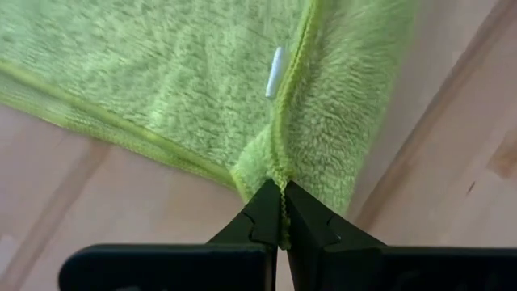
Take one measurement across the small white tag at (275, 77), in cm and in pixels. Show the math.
Physical size: about 2.4 cm
Endpoints: (271, 97), (283, 48)
Size in pixels = sqrt((283 - 271)^2 + (97 - 48)^2) = 50 px
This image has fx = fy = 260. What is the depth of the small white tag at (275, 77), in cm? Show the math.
Distance = focal length * physical size / size in pixels = 260 * 2.4 / 50 = 12.5 cm
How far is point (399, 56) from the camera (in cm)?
12.4
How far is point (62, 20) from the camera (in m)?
0.119
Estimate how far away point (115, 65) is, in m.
0.121
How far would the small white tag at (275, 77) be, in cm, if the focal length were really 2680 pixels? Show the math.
Distance = focal length * physical size / size in pixels = 2680 * 2.4 / 50 = 128.6 cm
